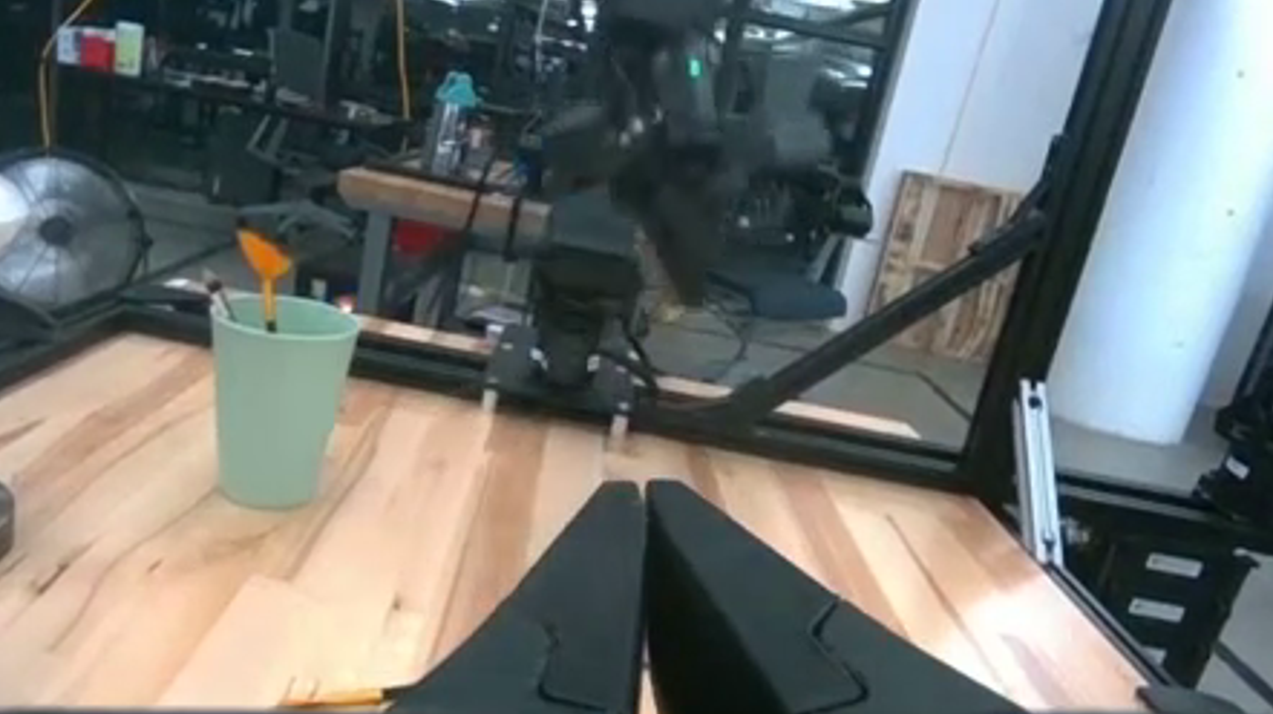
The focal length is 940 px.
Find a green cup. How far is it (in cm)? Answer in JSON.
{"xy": [280, 372], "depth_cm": 49.4}
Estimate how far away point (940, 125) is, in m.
4.441
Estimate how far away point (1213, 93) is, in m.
3.510
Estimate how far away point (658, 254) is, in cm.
54.9
